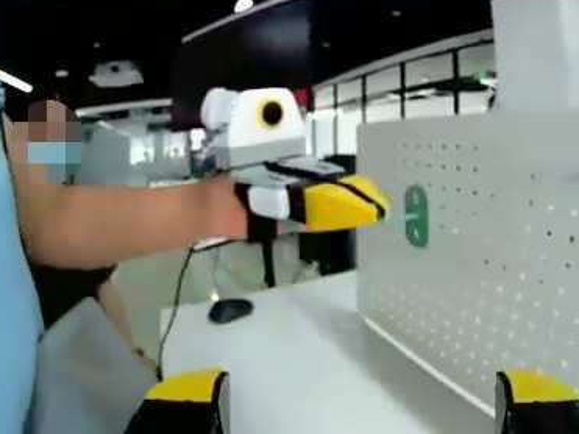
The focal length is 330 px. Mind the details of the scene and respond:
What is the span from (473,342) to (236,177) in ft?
1.111

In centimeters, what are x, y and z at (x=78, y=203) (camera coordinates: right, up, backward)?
(-24.8, 1.6, -32.8)

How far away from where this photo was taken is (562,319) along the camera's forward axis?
22.5 cm

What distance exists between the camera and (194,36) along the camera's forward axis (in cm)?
97.6

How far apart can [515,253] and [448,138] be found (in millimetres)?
161

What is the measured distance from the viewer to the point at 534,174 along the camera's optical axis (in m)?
0.249

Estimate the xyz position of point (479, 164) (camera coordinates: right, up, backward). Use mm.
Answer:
(205, 59, -315)

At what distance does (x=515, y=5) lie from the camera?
6.271 feet

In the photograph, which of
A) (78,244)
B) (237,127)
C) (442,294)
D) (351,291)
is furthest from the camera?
(351,291)

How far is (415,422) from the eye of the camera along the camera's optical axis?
338 millimetres

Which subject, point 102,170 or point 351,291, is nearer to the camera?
point 351,291

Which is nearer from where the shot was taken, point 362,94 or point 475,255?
point 475,255

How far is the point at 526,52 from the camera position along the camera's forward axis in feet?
6.386

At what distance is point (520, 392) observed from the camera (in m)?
0.069

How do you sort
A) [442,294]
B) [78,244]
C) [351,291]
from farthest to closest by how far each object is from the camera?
1. [351,291]
2. [442,294]
3. [78,244]

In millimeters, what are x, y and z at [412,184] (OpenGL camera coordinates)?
(169, 45, -433)

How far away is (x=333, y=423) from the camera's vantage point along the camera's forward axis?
0.361 metres

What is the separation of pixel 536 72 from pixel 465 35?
157.4 centimetres

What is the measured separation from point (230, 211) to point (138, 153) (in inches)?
222.80

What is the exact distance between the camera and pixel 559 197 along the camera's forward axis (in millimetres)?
225

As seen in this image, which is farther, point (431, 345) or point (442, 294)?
point (431, 345)

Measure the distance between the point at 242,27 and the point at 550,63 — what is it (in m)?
2.400

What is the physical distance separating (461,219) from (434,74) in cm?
433.7
